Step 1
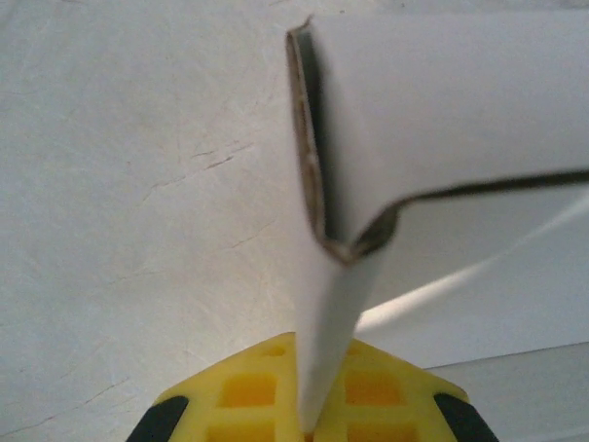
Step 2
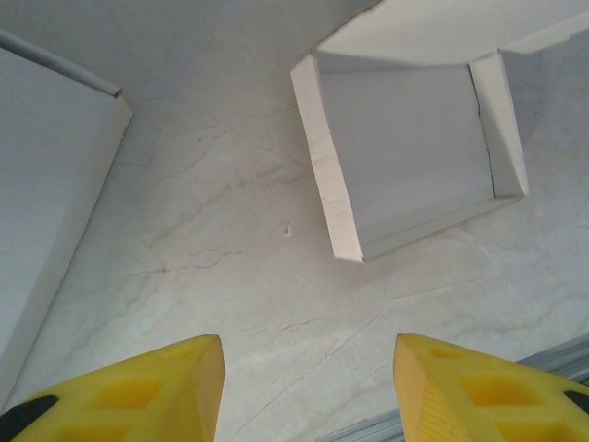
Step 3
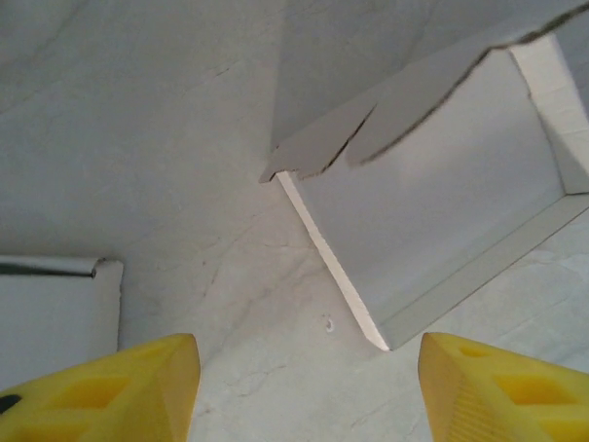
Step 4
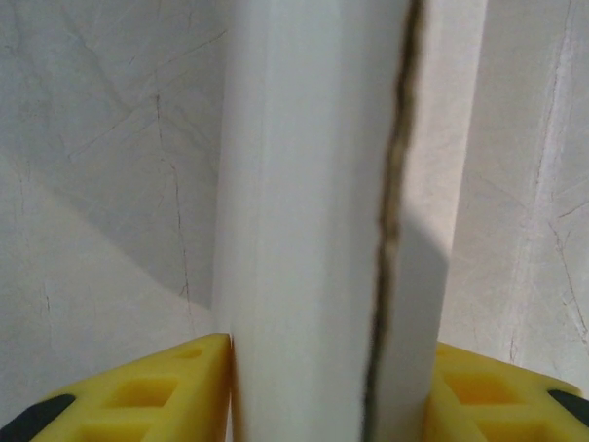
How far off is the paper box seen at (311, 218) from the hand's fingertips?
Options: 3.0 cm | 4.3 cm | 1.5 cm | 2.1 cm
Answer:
4.3 cm
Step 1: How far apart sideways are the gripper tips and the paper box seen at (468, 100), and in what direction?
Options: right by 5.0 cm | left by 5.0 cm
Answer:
right by 5.0 cm
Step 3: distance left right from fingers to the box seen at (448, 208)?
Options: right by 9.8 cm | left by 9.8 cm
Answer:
right by 9.8 cm
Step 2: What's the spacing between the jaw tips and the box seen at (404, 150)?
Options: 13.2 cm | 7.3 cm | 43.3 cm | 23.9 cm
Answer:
23.9 cm
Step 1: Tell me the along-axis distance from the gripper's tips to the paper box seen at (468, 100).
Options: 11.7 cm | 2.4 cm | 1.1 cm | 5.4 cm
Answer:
5.4 cm
